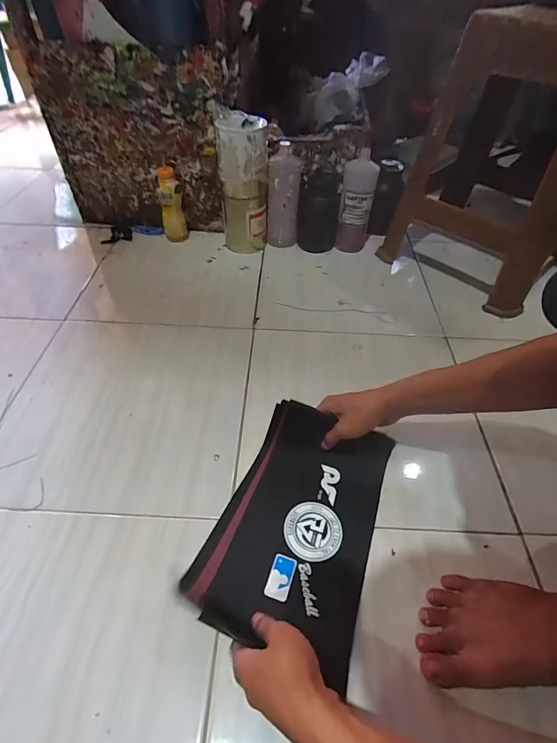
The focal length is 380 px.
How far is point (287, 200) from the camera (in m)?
0.92
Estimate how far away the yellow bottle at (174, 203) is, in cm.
98.6
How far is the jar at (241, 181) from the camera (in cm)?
92.1
